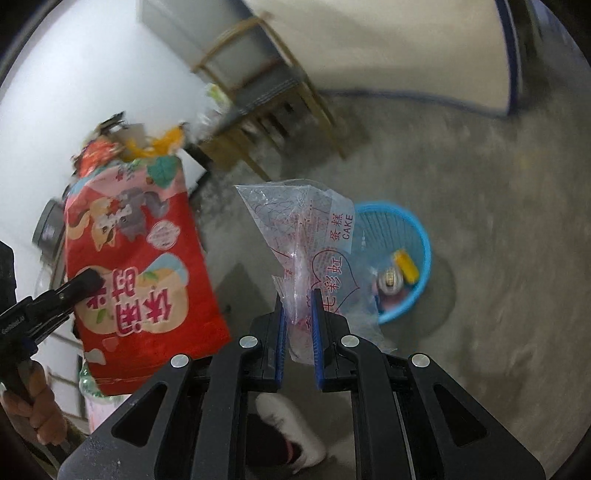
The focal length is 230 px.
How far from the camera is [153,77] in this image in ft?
4.165

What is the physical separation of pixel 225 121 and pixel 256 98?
0.506 feet

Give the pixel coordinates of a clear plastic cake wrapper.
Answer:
[307, 236]

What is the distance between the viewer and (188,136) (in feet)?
4.875

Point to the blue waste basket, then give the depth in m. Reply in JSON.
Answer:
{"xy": [418, 239], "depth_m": 0.394}

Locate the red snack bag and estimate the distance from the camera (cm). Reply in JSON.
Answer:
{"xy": [136, 266], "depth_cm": 12.9}

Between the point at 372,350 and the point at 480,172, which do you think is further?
the point at 480,172

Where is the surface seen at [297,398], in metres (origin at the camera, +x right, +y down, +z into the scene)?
(-0.012, 0.449, 0.542)

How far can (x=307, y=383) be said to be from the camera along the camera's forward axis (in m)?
0.557

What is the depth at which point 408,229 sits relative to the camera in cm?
41.6

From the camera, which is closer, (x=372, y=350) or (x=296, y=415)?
(x=372, y=350)

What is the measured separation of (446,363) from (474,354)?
0.077m

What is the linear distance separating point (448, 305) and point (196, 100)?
2.302 metres

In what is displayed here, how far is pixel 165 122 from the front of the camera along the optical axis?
1568 mm

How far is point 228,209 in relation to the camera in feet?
3.973

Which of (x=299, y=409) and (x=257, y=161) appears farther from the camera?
(x=257, y=161)

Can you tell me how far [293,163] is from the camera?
108.3 cm

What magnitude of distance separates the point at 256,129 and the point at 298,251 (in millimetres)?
1612

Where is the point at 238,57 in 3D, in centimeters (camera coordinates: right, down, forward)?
(-44.8, -130.6, 115.5)

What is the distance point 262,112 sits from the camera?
69.2cm
